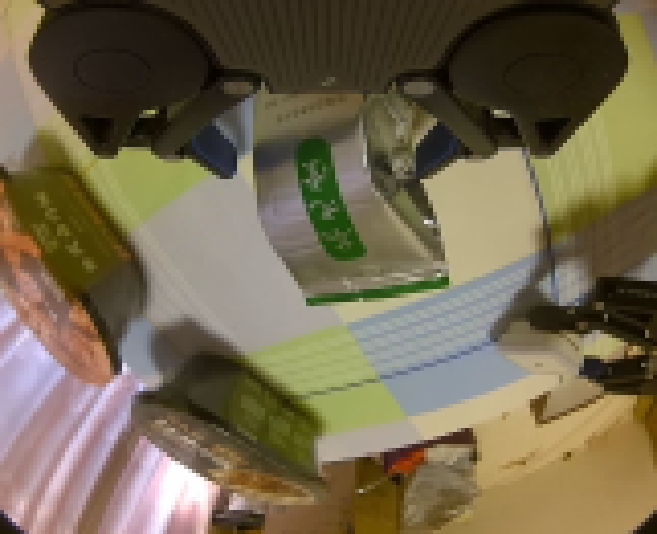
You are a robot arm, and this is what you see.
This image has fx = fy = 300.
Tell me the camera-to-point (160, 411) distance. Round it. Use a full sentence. Relative to the camera, point (160, 411) sits at a depth of 0.18 m.
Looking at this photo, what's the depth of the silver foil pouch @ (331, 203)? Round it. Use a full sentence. The depth of the silver foil pouch @ (331, 203) is 0.10 m.
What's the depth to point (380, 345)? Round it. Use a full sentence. The distance between the lens and point (380, 345) is 0.23 m.
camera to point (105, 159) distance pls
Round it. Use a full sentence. Seen from the camera, point (105, 159) lies at a depth of 0.18 m.
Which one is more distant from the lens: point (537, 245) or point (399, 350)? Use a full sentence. Ranking point (537, 245) and point (399, 350) by depth, the farther comes out as point (399, 350).
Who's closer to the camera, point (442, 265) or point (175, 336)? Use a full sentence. Depth-wise, of point (442, 265) and point (175, 336), the nearer is point (442, 265).
